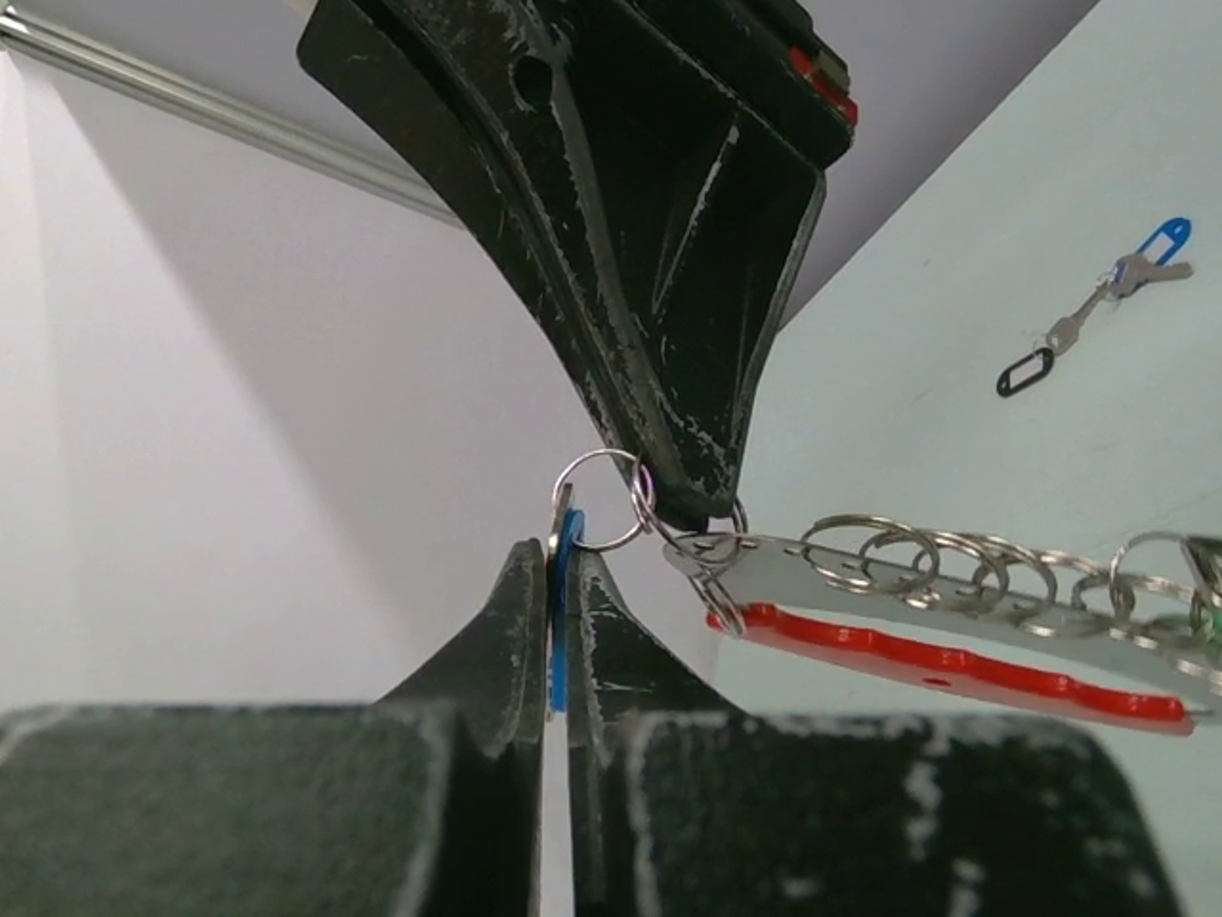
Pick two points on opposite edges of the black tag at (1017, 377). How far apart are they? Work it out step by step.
Actual size ≈ 4.4 cm
Edges: (997, 392), (1052, 355)
Apparent size = sqrt((1052 - 997)^2 + (392 - 355)^2) = 66 px
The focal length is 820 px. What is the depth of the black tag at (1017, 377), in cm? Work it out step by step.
Depth = focal length * actual size / apparent size = 820 * 4.4 / 66 = 54.7 cm
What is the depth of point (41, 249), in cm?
78.6
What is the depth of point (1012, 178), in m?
0.638
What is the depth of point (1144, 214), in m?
0.496
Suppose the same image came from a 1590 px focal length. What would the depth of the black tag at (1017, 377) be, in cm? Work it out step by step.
Depth = focal length * actual size / apparent size = 1590 * 4.4 / 66 = 106.0 cm
